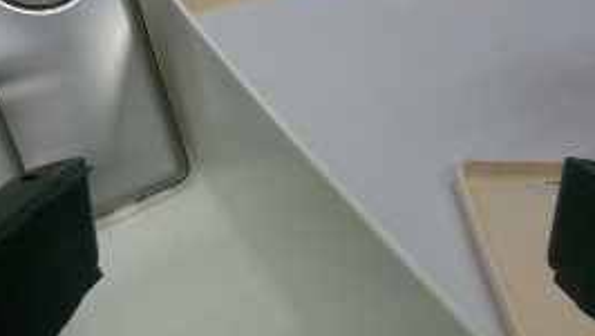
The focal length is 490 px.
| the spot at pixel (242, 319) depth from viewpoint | 21.6 centimeters |
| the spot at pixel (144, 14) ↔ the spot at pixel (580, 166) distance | 22.8 centimeters |
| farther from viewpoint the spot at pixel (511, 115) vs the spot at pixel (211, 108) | the spot at pixel (511, 115) |
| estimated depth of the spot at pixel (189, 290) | 22.3 centimeters |
